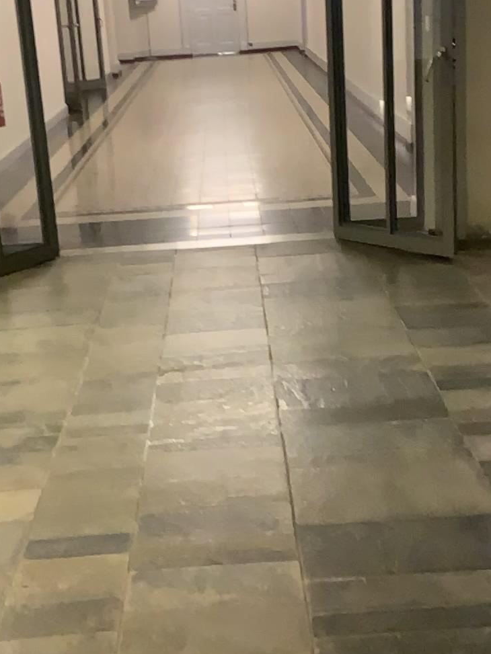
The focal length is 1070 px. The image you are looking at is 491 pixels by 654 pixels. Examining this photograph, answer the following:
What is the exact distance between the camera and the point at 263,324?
473 centimetres

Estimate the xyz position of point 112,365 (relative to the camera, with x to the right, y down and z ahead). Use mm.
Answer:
(-542, 156, 4391)

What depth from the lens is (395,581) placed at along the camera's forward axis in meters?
2.76

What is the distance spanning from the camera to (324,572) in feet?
9.26

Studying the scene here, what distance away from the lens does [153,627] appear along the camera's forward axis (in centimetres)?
263

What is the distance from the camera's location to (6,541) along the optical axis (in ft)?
10.1

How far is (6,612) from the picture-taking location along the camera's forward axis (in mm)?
2732

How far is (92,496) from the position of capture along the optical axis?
330cm

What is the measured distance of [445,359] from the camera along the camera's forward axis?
4.22 meters

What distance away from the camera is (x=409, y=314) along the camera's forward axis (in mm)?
4745
